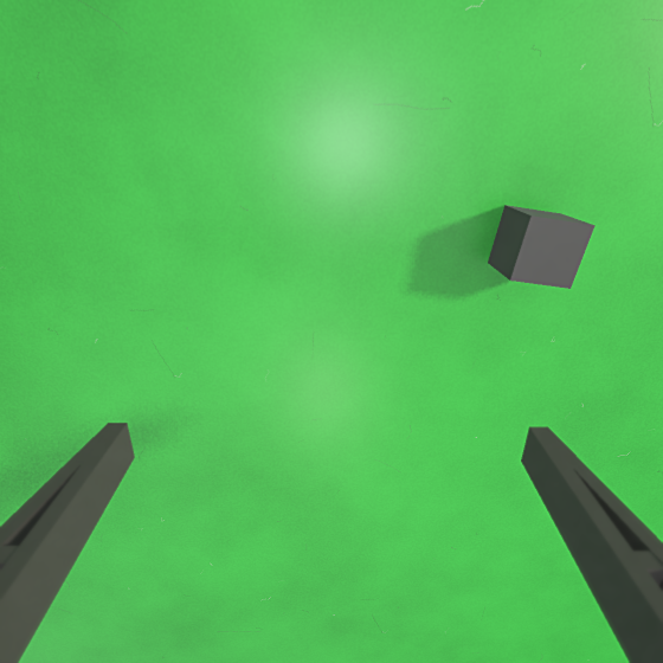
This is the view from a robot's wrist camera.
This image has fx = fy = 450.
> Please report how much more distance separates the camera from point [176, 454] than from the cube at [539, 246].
About 4.5 cm.
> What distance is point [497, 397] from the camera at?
About 15.3 cm.
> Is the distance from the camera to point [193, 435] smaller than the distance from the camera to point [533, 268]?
No.
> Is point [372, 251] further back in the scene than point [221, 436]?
No.
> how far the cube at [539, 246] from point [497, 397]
About 5.9 cm.
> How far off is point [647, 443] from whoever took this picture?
About 16.4 cm.
